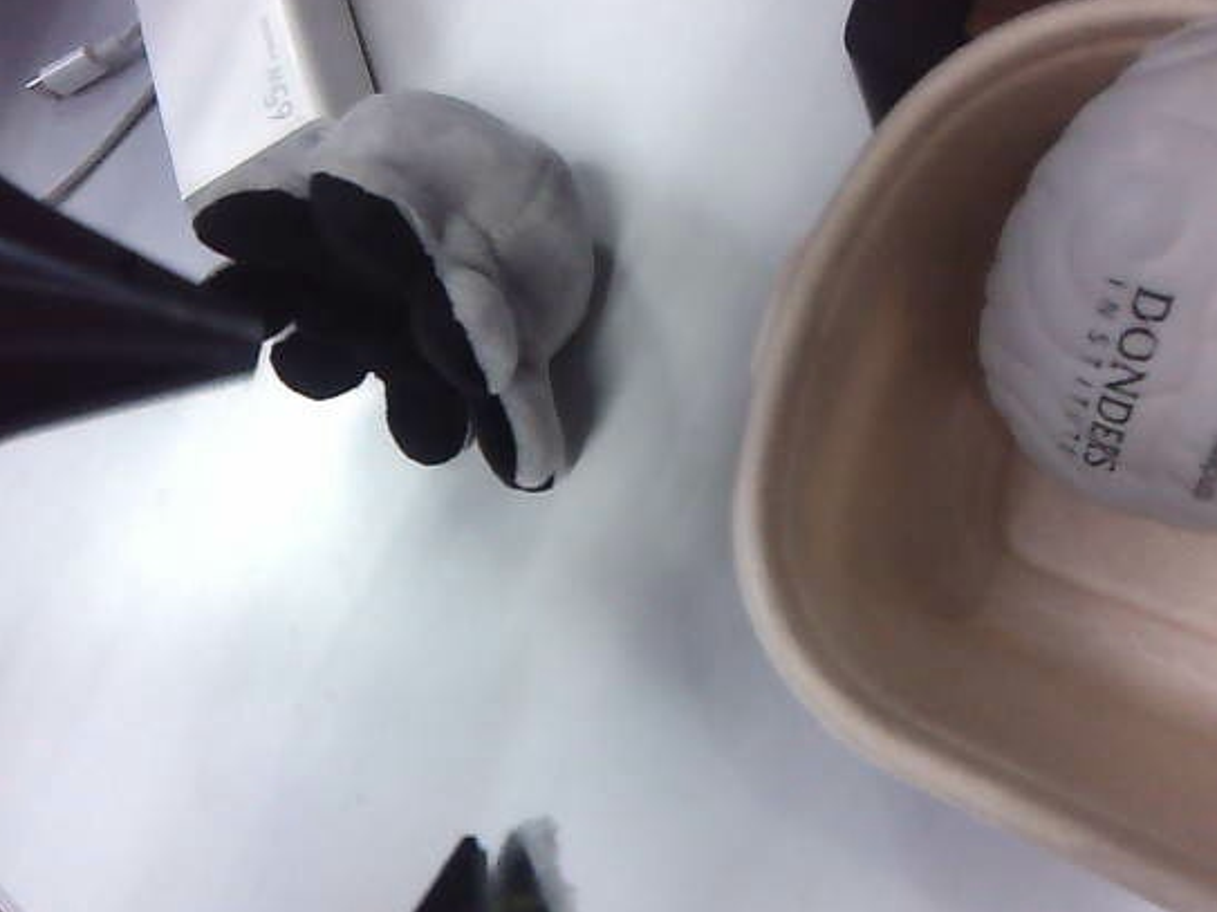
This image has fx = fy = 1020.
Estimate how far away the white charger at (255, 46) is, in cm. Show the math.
Physical size ≈ 4.9 cm
Edge pixels: (153, 75), (352, 19)
Apparent size = sqrt((352 - 153)^2 + (75 - 19)^2) = 207 px
Depth = focal length * physical size / apparent size = 1020 * 4.9 / 207 = 24.1 cm
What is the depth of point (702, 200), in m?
0.218
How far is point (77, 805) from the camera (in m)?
0.266
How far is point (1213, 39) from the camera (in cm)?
12.0
